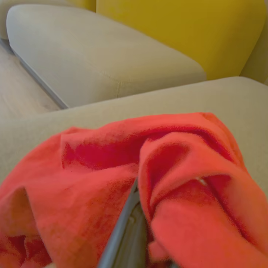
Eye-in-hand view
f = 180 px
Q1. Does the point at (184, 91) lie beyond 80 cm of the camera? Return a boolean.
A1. False

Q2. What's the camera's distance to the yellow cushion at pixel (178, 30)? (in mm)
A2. Its depth is about 928 mm.

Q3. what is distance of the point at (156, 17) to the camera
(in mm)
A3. 1020 mm, roughly.

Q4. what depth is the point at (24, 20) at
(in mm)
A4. Around 1052 mm.

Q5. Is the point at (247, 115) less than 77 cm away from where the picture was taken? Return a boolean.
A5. True

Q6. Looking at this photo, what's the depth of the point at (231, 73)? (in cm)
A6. Its depth is about 87.8 cm.

